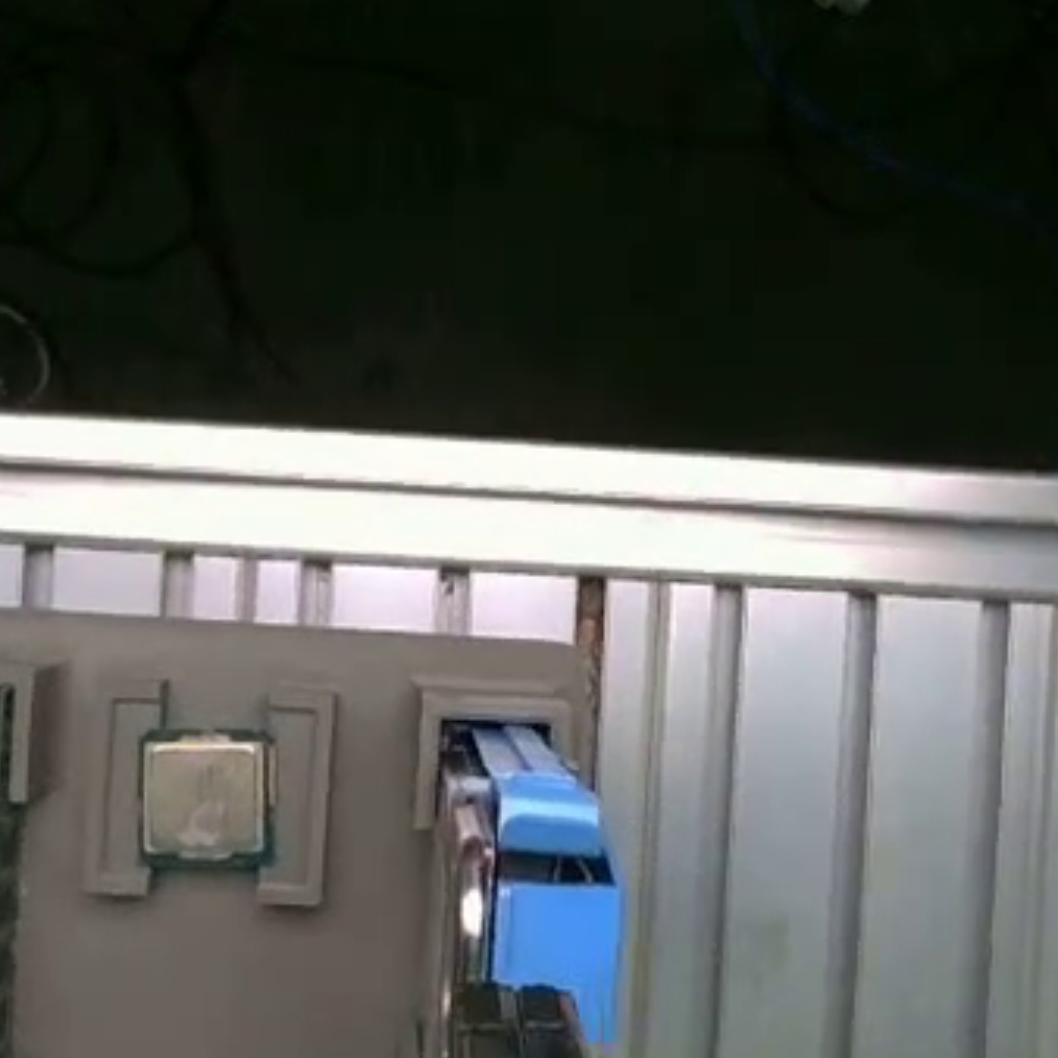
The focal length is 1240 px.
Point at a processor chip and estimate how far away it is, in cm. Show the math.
Position in the image: (208, 784)
Edge pixels: (206, 734), (206, 865)
Span in the image = 865 - 734 = 131 px
Physical span ≈ 3.6 cm
Distance from the camera = focal length * physical span / span in the image = 1240 * 3.6 / 131 = 34.1 cm
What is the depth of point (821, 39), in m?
1.211
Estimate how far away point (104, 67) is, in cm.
119.4
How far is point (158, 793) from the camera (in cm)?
33.5
